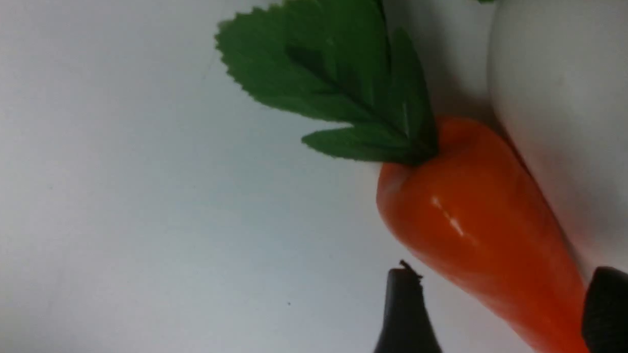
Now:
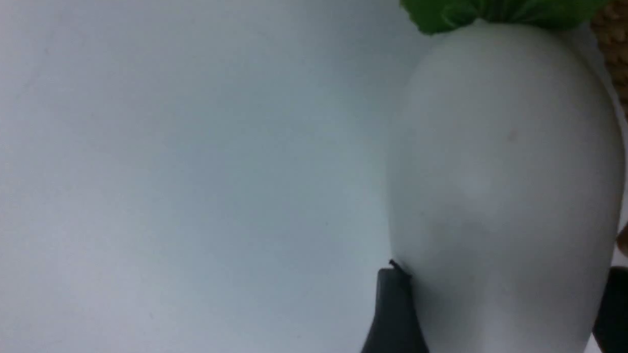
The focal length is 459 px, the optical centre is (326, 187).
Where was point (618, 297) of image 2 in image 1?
on the gripper
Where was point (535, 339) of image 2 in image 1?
out of view
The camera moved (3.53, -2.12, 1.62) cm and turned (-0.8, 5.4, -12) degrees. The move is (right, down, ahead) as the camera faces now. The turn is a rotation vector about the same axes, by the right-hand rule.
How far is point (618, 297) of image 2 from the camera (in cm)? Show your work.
Same point in image 1: it moves with the camera, so can't triangulate
Depth ≈ 10.3 cm
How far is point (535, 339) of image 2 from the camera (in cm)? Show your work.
Same point in image 1: out of view, so can't triangulate
Depth ≈ 10.2 cm
